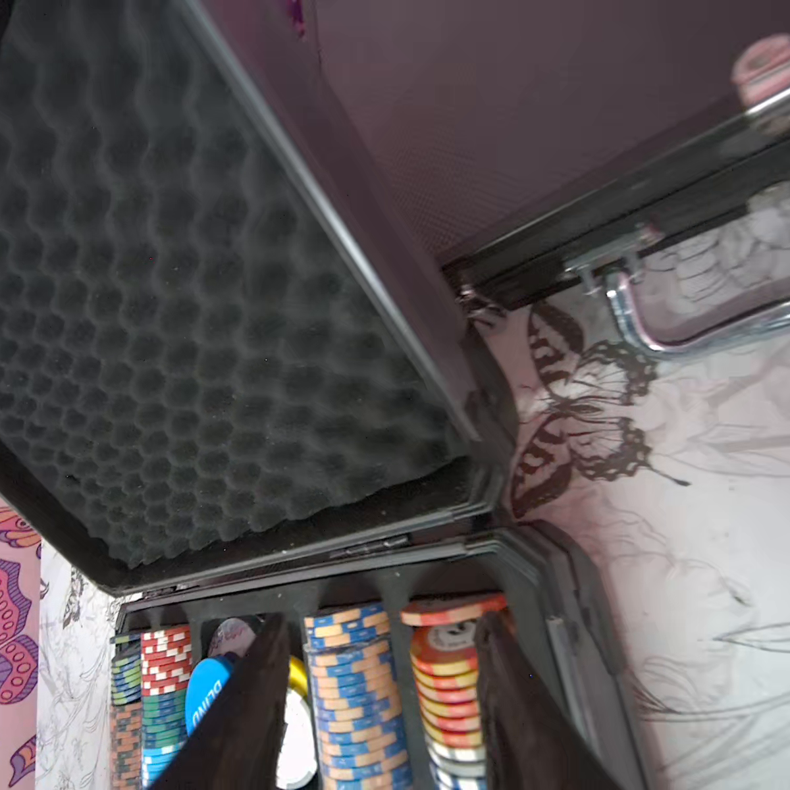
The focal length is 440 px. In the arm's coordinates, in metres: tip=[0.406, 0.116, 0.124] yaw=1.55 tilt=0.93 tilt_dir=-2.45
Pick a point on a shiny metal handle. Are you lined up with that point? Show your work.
Shiny metal handle: pixel (787, 321)
Going straight down, the gripper lands at: (513, 587)
Gap right in the picture ≈ 0.074 m
Gap up in the picture ≈ 0.079 m
Picture right, in the arm's axes = (cos(yaw), sin(yaw)) = (cos(1.55), sin(1.55)) = (0.021, 1.000)
Picture up, in the arm's axes = (-sin(yaw), cos(yaw)) = (-1.000, 0.021)
Move = gap right * picture right + gap up * picture up = 0.074 * (0.021, 1.000) + 0.079 * (-1.000, 0.021) = (-0.077, 0.076) m
New position = tip + move = (0.406, 0.116) + (-0.077, 0.076) = (0.329, 0.192) m
Distance to move = sqrt((-0.077)^2 + 0.076^2) = 0.108 m
Lined up (within 0.02 m)? 0.108 >= 0.02, so no
